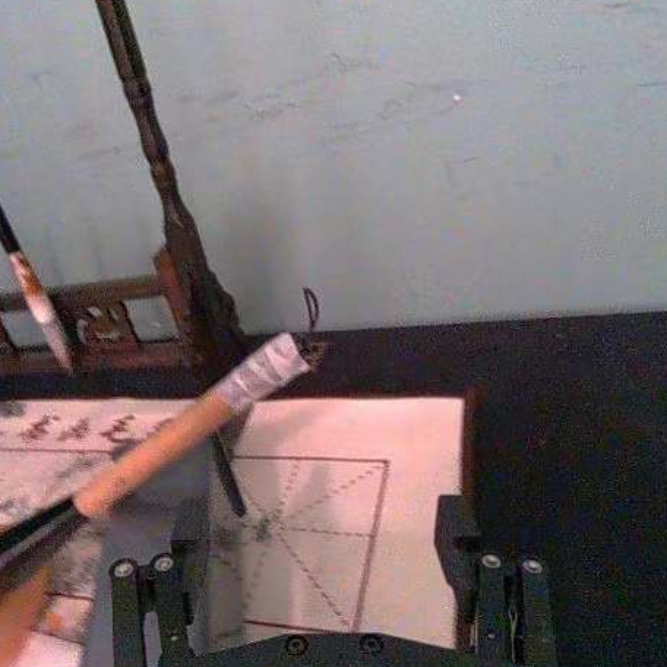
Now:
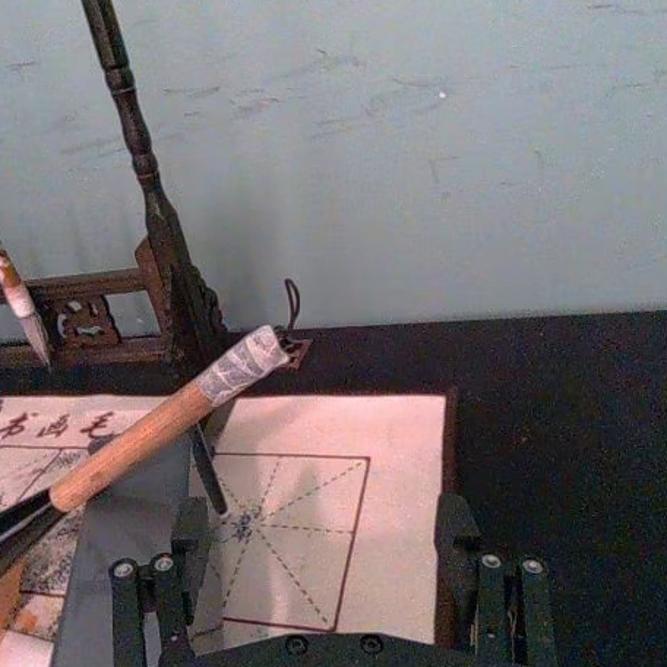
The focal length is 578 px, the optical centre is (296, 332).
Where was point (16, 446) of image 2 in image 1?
[39, 450]
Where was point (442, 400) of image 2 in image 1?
[461, 402]
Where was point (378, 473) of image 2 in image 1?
[396, 475]
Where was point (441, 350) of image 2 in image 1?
[457, 352]
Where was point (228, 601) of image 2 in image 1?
[249, 604]
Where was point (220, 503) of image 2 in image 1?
[239, 507]
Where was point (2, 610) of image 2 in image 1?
[28, 612]
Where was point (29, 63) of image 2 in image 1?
[48, 73]
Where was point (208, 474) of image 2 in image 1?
[227, 478]
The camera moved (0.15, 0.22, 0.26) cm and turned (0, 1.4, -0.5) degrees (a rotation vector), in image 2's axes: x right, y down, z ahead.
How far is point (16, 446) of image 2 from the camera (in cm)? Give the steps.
Same point in image 1: (39, 450)
Lens distortion: small
Without the rotation = (39, 450) rotated by (0, -1.4, 0.5) degrees = (21, 449)
Parallax in x = 21 - 16 = 5 px, too small to triangulate
Depth: about 38.1 cm
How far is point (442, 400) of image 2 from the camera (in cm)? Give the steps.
Same point in image 1: (461, 402)
Lens distortion: small
Without the rotation = (461, 402) rotated by (0, -1.4, 0.5) degrees = (445, 403)
Parallax in x = 445 - 442 = 3 px, too small to triangulate
Depth: about 33.2 cm
